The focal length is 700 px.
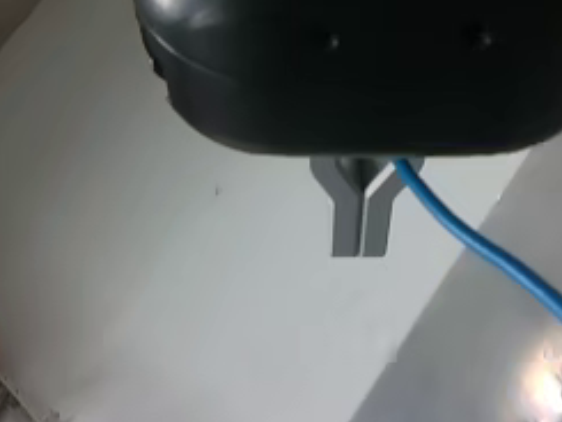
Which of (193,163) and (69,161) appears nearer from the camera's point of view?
(193,163)

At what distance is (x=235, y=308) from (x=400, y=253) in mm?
308

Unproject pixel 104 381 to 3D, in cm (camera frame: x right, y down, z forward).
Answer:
(-32.0, 31.0, 127.5)

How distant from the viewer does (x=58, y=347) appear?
1.385m

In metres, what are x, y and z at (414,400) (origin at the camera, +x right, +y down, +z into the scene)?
(0.048, 0.069, 0.251)

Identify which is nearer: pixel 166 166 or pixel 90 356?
pixel 90 356

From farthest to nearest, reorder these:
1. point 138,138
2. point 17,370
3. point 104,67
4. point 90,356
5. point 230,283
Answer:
point 104,67, point 138,138, point 17,370, point 90,356, point 230,283

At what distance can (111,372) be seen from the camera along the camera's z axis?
1.277 m

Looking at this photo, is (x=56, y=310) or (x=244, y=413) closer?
(x=244, y=413)

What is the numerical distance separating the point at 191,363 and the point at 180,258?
0.226 m

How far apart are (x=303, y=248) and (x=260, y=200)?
160 mm

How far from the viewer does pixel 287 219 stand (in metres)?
1.236

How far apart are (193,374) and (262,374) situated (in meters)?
0.139

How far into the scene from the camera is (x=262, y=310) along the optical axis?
116.4 cm

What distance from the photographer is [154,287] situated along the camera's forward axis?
52.21 inches

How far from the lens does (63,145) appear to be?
1739 millimetres

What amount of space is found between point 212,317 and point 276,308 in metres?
0.132

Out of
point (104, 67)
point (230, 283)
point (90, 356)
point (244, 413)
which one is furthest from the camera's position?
point (104, 67)

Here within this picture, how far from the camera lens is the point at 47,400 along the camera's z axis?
4.353 ft

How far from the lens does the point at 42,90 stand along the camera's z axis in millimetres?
1936

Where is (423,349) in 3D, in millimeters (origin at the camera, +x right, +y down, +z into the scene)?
(53, 52, 260)

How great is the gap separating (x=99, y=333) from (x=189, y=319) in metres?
0.213

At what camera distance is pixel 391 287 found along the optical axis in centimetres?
105.5
